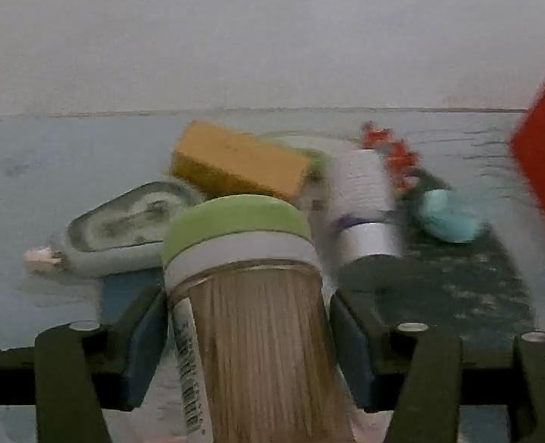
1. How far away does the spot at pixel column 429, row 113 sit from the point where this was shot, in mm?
432 millimeters.
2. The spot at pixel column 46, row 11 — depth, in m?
0.43 meters.
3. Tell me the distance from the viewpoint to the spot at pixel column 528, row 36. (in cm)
53 centimeters.
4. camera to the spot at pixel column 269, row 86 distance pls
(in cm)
42 centimeters.
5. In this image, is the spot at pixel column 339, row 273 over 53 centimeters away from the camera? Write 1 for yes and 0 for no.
0
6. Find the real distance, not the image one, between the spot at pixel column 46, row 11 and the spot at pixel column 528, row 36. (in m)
0.46 meters.
